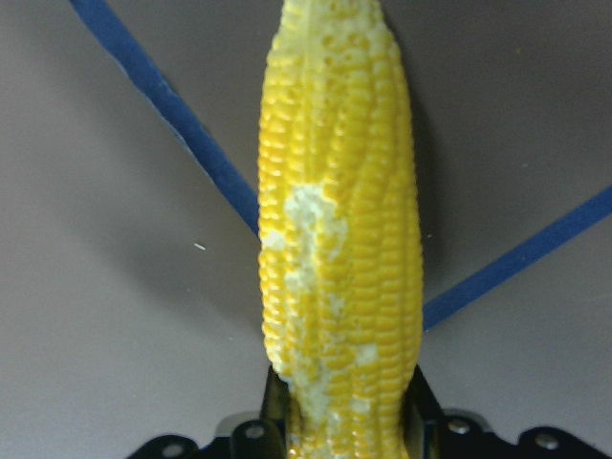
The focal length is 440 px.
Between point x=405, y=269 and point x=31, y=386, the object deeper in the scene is point x=31, y=386.
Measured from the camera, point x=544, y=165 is 15.6 centimetres away.
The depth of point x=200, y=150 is 15.3 centimetres.
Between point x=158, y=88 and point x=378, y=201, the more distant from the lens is point x=158, y=88.
